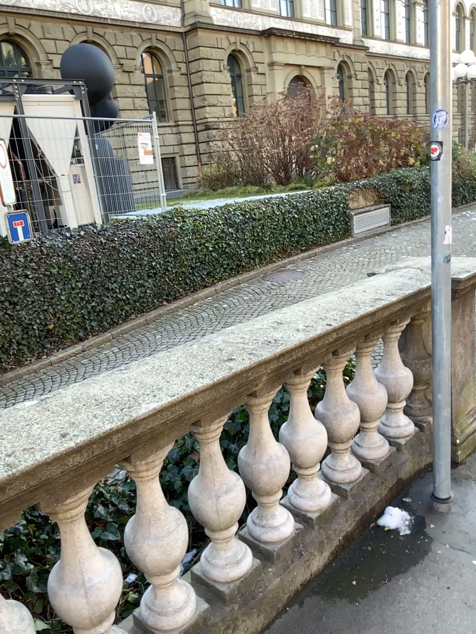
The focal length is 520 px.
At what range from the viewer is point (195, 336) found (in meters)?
1.81

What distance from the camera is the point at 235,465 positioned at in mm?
2320

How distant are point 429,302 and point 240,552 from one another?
131 cm

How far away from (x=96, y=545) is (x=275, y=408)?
101cm

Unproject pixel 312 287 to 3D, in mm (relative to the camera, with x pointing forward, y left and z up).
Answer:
(2451, -353, 107)

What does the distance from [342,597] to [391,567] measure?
0.88ft

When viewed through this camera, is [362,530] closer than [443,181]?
No

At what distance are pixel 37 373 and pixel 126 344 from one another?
1.11 feet

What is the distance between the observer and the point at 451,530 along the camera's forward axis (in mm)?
2326

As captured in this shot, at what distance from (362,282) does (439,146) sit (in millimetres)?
712

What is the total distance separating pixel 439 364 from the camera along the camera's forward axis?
88.2 inches

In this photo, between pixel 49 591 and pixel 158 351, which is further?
pixel 158 351

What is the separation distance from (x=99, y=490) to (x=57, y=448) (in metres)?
1.50

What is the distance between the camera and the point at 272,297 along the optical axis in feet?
7.57

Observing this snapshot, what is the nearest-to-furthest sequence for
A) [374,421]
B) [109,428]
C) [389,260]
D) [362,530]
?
[109,428] → [362,530] → [374,421] → [389,260]

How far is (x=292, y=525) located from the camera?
2.01 meters

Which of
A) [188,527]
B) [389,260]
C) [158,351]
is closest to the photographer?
[158,351]

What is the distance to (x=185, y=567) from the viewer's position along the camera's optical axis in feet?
6.01

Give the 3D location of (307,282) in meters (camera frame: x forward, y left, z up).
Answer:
(2.58, -0.35, 0.14)

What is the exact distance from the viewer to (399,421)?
8.56 feet

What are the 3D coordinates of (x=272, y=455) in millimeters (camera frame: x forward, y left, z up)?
(1923, -131, -535)

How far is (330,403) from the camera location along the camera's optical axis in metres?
2.25
